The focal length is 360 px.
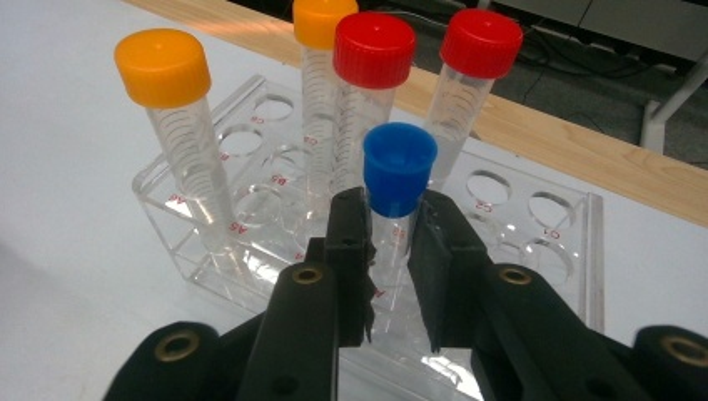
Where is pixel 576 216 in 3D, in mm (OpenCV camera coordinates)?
(82, 6, 133)

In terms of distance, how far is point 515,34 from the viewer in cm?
10.0

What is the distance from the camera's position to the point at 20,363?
151 mm

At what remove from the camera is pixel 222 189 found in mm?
125

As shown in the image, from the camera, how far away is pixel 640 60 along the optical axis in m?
1.653

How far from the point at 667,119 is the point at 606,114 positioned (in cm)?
18.3

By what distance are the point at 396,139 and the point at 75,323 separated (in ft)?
0.579

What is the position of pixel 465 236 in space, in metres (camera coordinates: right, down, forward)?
(0.024, 0.008, 0.077)

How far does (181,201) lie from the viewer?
0.124 metres

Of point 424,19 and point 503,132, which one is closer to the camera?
point 503,132

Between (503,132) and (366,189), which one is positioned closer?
(366,189)

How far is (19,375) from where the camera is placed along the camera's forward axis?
148mm

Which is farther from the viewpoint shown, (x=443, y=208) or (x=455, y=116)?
(x=455, y=116)

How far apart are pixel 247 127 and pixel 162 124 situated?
0.054m

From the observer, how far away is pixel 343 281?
7.6 centimetres

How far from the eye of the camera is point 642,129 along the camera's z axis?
52.01 inches

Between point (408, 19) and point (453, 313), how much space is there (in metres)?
1.920

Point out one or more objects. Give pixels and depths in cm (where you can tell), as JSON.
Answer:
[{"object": "transparent acrylic rack", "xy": [535, 251]}, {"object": "blue screw cap", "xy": [398, 179], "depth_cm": 6.5}]
